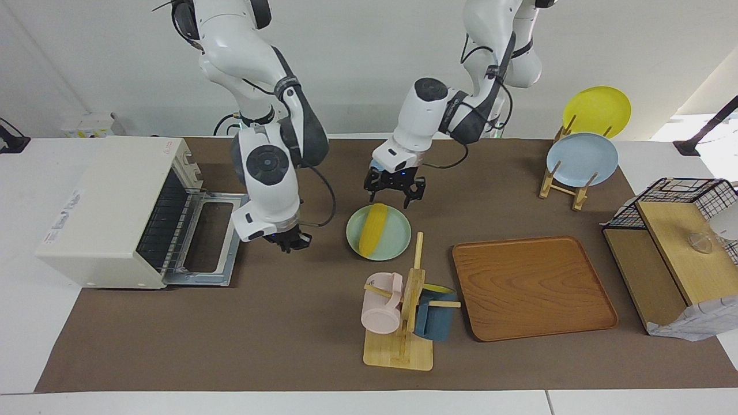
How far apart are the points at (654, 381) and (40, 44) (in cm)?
246.7
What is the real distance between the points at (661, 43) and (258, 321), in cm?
211.5
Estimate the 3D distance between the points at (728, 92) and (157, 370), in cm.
290.4
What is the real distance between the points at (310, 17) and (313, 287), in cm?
117.2
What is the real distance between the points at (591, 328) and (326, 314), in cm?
65.5
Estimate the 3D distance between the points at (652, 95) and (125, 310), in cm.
252.2
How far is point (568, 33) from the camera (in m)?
1.612
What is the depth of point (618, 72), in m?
1.781
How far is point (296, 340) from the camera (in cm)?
84.5
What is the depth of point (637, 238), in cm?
100.9
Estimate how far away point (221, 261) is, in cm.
92.6
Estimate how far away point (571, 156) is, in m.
1.068
